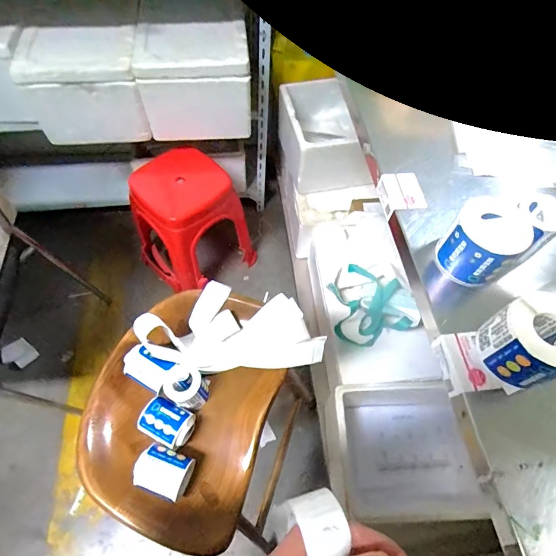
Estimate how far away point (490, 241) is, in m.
0.394
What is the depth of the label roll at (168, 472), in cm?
53.2
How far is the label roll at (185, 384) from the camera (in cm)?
58.9
